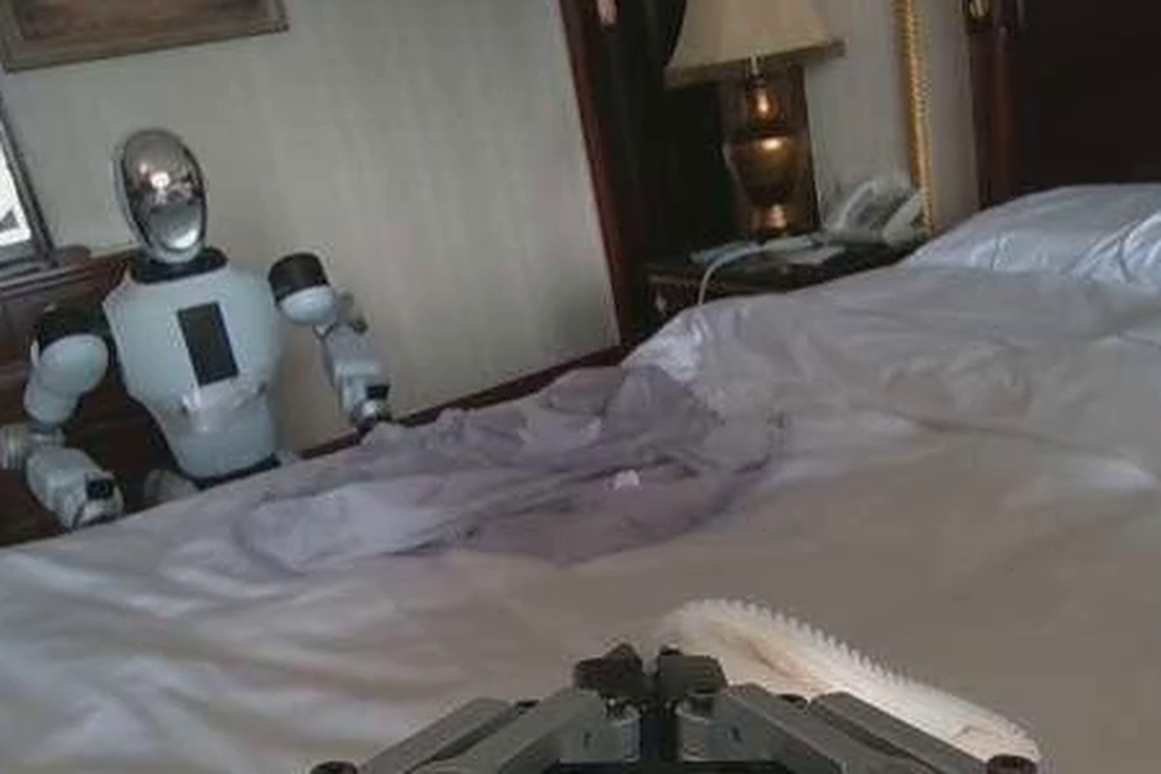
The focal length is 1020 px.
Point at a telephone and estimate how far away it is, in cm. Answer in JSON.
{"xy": [881, 210], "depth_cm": 229.3}
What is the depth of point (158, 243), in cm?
170.8
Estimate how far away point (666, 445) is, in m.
1.105
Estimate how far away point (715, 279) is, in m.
2.325
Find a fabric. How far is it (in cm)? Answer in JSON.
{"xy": [612, 460], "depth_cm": 112.5}
